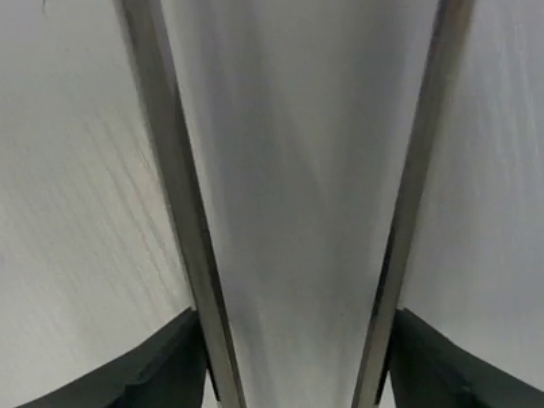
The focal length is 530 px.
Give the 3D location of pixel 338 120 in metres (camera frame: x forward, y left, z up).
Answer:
(0.130, -0.016, 0.020)

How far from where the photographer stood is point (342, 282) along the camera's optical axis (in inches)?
5.60

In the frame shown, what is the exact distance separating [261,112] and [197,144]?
0.018m

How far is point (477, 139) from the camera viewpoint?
12.9 cm

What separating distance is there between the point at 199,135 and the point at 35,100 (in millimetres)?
40

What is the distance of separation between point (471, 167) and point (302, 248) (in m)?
0.048

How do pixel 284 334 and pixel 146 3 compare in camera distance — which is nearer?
pixel 146 3

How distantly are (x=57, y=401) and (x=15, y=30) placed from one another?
0.089 meters

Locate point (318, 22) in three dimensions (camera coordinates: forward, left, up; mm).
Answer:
(124, -11, 41)

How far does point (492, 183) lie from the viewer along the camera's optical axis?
0.132 metres

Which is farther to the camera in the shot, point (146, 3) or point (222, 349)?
point (222, 349)

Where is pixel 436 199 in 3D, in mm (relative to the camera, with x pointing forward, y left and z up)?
(134, -42, 1)

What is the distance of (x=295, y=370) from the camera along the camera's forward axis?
152 mm

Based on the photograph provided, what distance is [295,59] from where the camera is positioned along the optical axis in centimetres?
12.7

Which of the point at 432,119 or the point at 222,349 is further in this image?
the point at 222,349

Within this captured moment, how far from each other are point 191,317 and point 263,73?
2.46 inches

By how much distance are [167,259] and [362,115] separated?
0.209 feet

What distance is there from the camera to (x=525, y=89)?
4.91 inches

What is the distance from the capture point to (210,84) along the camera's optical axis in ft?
0.425

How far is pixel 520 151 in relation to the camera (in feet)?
0.423

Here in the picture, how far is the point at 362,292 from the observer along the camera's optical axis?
143 mm
